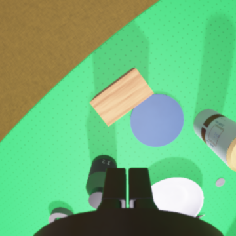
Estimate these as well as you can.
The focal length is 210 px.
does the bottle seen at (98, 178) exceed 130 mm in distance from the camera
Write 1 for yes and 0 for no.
1

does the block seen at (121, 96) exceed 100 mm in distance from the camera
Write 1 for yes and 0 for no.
1

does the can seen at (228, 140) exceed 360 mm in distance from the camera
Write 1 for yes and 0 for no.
0

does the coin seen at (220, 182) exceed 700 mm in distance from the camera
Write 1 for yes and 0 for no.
0

